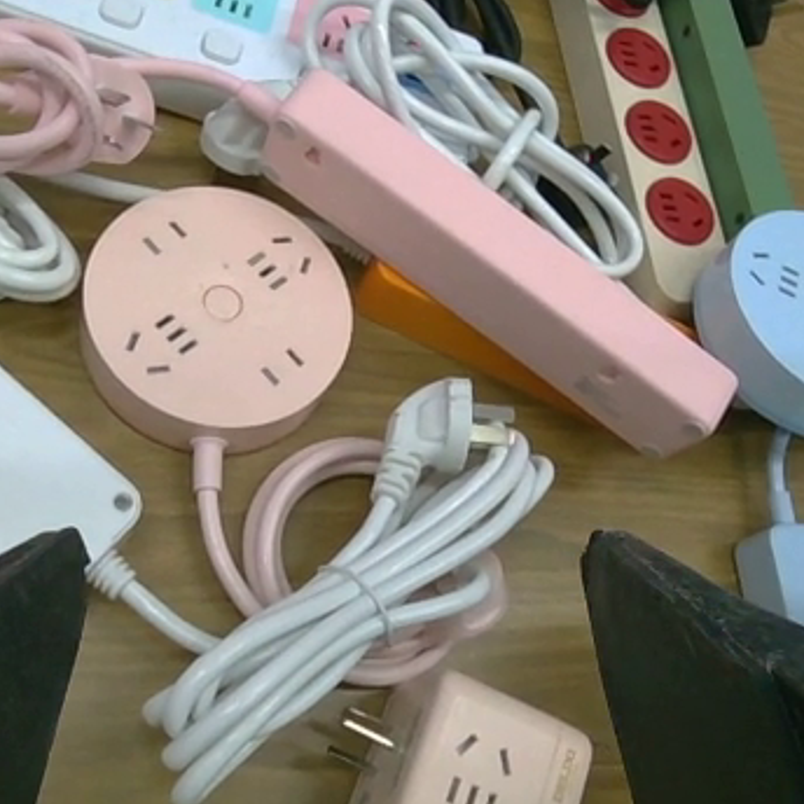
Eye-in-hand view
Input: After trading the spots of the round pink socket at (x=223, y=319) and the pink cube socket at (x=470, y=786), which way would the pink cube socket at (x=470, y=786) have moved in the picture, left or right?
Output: left
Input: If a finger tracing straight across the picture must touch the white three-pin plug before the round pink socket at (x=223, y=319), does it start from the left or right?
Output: right
